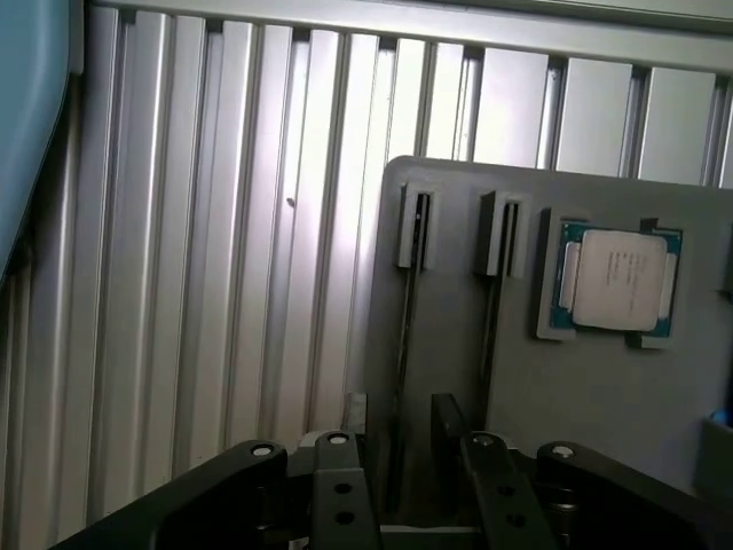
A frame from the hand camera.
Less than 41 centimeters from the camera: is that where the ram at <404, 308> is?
Yes

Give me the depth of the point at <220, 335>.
21.5 centimeters

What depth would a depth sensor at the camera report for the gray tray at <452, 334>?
20.7 centimeters

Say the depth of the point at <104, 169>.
21.0 centimeters

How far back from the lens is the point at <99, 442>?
21.8 centimeters

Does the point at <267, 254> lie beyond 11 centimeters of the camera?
Yes

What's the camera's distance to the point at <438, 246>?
20.5 centimeters

